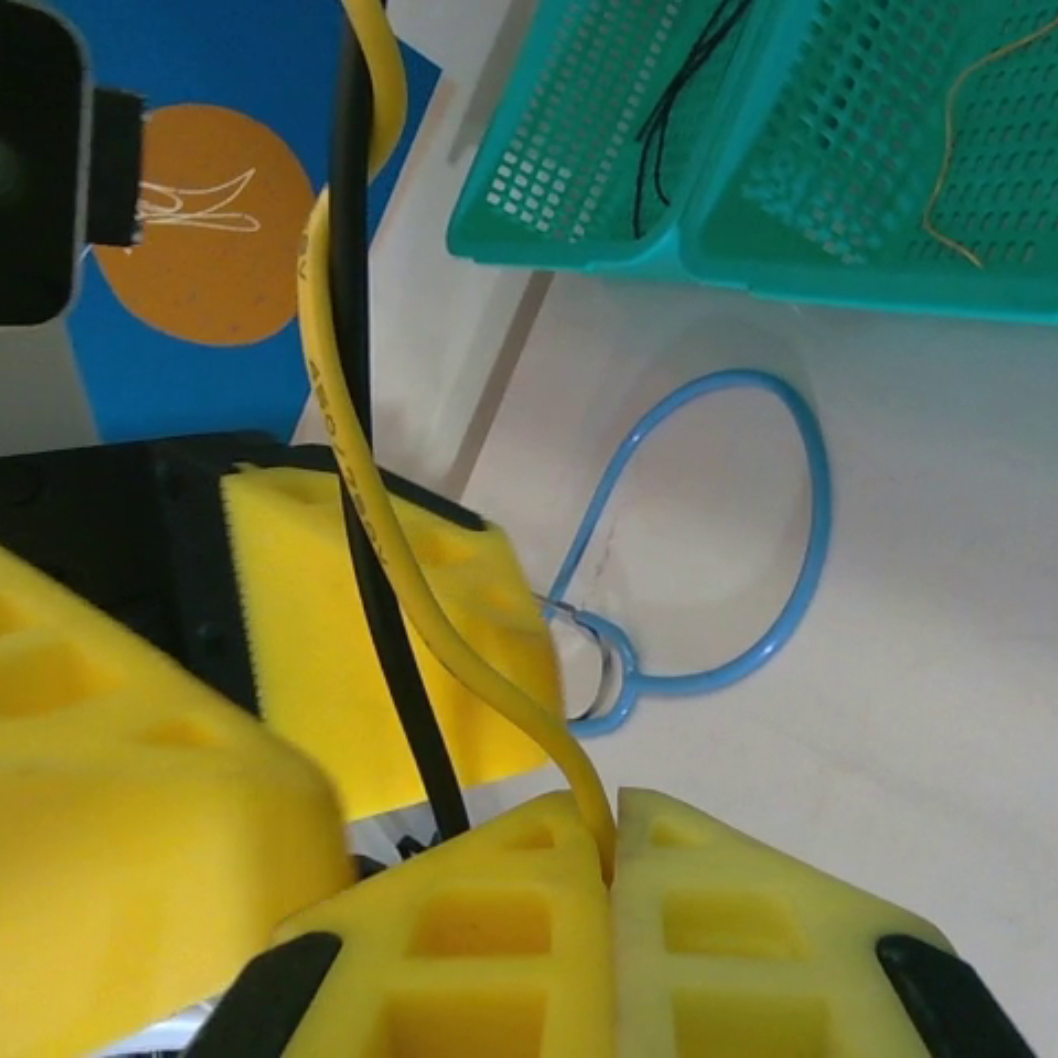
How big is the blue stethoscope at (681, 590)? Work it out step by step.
Real span ≈ 21.8 cm
Opposite edges: (616, 731), (781, 379)
Apparent span = √((781 - 616)² + (731 - 379)²) = 389 px
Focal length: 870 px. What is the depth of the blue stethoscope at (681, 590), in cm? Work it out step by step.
Distance from the camera = focal length · real span / apparent span = 870 · 21.8 / 389 = 48.8 cm
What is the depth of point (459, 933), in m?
0.072
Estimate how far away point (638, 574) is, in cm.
52.5
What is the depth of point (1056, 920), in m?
0.307
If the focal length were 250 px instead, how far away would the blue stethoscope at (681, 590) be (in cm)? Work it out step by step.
Distance from the camera = focal length · real span / apparent span = 250 · 21.8 / 389 = 14.0 cm
